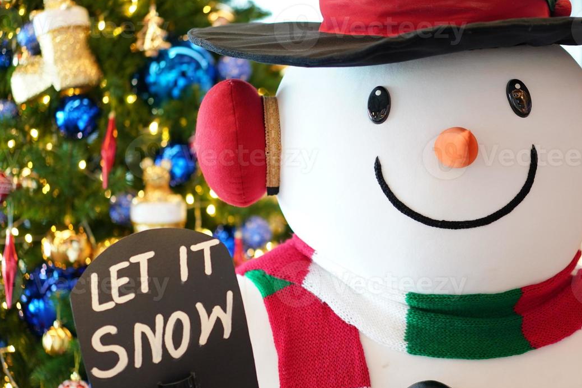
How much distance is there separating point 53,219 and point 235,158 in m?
0.99

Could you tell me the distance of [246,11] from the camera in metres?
2.27

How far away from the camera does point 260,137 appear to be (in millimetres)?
1323

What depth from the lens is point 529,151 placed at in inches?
47.9

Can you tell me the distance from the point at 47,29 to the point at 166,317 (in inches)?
51.6

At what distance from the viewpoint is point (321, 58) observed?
115cm

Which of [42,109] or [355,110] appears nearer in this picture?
[355,110]

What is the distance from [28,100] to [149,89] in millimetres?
302

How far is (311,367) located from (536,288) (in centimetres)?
37

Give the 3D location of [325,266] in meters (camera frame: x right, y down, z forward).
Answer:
(0.06, 0.12, 1.34)

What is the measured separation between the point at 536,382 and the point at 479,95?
449mm

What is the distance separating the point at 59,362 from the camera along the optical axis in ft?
6.94

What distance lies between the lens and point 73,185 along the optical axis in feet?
6.86

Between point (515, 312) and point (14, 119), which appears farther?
point (14, 119)

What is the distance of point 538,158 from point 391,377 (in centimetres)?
40

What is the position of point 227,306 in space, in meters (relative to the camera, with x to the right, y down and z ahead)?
(-0.07, 0.13, 0.96)

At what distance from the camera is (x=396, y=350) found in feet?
4.18

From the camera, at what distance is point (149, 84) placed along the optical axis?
2146mm

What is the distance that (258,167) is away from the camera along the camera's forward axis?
1.32m

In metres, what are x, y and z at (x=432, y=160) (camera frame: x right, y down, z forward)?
(0.21, -0.05, 1.19)

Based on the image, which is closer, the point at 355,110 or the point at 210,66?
the point at 355,110
